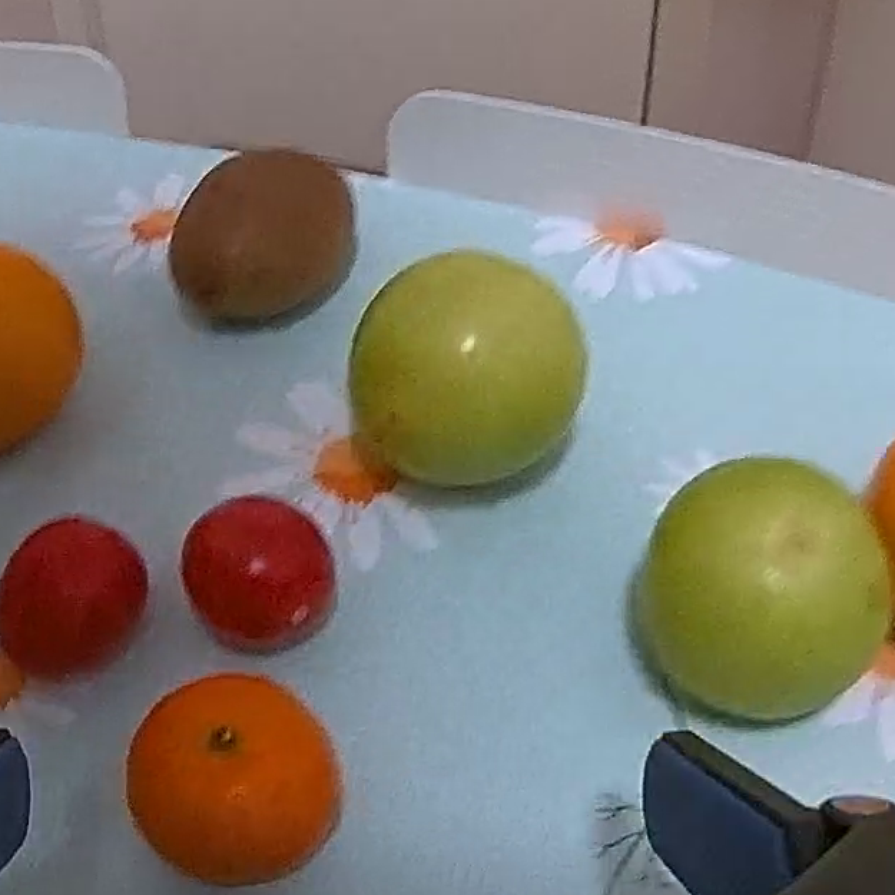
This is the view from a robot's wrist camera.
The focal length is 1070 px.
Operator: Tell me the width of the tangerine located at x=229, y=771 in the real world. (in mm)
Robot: Somewhere near 39 millimeters.
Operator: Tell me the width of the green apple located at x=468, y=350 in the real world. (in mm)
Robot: Somewhere near 54 millimeters.
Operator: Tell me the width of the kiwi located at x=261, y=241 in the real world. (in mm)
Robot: Somewhere near 53 millimeters.
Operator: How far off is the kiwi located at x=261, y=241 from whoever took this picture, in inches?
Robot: Somewhere near 11.4 inches.
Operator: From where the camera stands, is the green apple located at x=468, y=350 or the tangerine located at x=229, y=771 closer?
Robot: The tangerine is nearer the lens.
